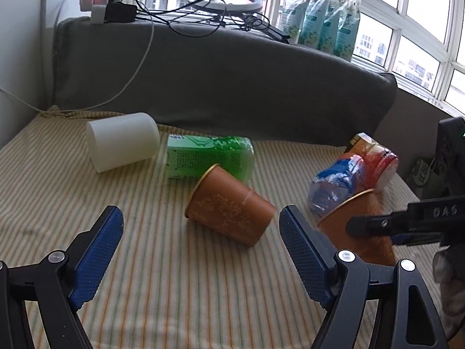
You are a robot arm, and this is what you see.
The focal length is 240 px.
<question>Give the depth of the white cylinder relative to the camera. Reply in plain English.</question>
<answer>It's roughly 302 millimeters from the lens.</answer>
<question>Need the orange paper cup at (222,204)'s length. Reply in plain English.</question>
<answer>I make the orange paper cup at (222,204) about 84 millimeters.</answer>
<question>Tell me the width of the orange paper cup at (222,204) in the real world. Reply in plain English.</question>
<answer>Somewhere near 57 millimeters.</answer>
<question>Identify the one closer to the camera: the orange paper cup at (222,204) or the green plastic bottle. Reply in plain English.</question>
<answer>The orange paper cup sits closer.</answer>
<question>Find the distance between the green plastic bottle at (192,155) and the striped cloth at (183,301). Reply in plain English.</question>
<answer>Just about 179 millimeters.</answer>
